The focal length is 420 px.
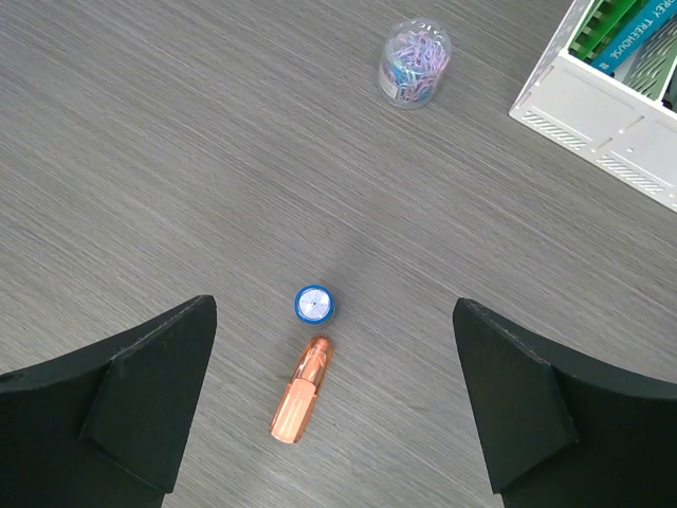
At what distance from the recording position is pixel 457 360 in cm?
35.0

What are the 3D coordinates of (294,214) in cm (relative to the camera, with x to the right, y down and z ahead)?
(-4.0, -3.5, 36.9)

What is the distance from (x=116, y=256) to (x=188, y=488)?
0.651ft

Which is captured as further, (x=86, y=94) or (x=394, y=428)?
(x=86, y=94)

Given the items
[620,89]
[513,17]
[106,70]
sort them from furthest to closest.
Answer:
[513,17] > [106,70] > [620,89]

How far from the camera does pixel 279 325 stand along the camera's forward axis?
0.349 meters

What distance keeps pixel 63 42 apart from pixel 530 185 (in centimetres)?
46.3

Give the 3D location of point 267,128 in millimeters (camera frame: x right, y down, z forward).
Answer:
(-68, -116, 384)

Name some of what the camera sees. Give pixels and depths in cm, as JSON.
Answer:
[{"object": "orange marker", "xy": [302, 388], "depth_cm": 32.7}]

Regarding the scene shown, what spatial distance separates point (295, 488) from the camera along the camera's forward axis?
32.5cm

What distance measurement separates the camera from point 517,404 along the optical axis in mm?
95

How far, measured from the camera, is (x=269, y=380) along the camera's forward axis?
340 mm

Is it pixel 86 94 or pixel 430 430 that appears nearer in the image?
pixel 430 430

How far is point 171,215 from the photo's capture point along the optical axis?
1.193 ft

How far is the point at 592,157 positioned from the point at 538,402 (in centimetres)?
37.8

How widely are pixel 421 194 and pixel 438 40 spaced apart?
0.130 meters

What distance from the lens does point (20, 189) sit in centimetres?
36.2

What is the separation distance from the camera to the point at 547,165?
0.391 metres
